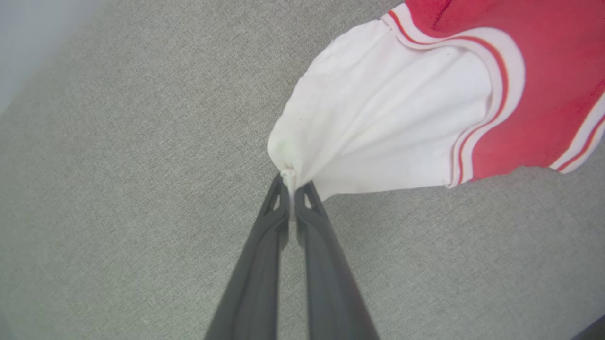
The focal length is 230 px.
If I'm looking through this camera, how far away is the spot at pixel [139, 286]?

18.8 cm

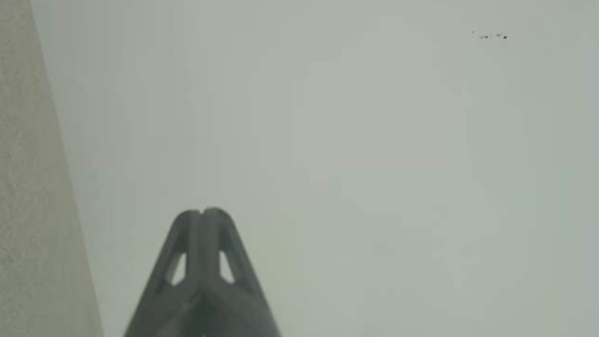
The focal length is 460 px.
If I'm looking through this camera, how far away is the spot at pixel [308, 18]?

59.1 cm

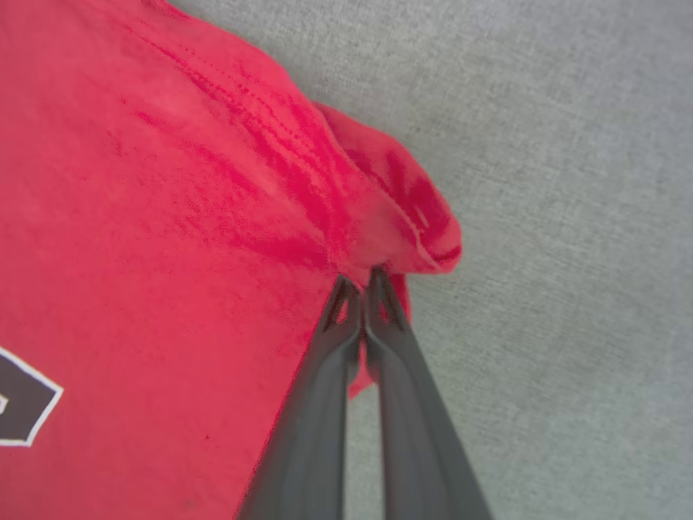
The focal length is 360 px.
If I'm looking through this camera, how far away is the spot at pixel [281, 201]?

11.6 cm

